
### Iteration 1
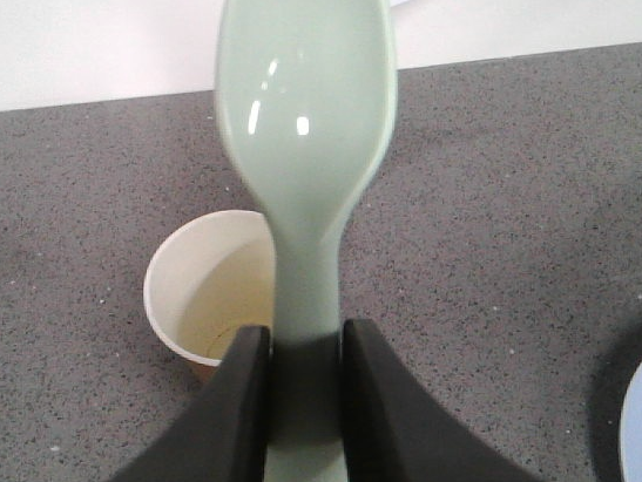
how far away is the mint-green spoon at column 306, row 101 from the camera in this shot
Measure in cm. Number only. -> 12.0

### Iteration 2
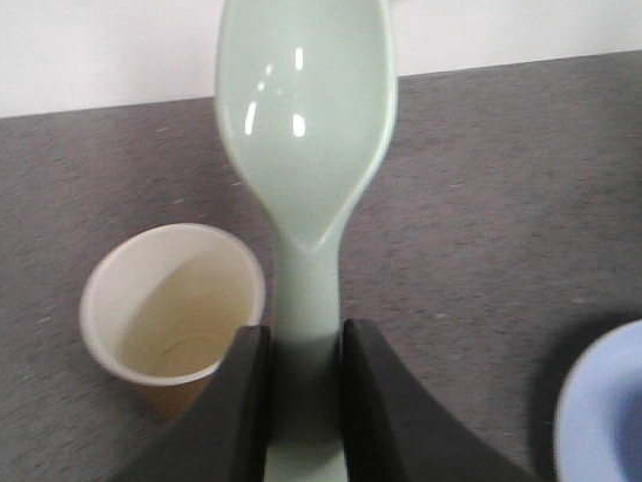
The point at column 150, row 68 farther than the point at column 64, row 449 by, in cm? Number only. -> 13.6
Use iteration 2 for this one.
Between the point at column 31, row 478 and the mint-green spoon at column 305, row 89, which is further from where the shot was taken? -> point at column 31, row 478
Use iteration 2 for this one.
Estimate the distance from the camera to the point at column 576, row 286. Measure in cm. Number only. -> 46.2
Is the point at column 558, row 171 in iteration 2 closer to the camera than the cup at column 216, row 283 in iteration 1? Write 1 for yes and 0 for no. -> 0
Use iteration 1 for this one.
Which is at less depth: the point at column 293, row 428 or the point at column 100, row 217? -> point at column 293, row 428
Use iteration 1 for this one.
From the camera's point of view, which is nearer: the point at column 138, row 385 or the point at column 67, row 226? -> point at column 138, row 385
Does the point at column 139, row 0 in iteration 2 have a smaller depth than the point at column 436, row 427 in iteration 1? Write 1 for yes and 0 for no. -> 0
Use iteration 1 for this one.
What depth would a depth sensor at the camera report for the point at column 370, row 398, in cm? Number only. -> 8.9
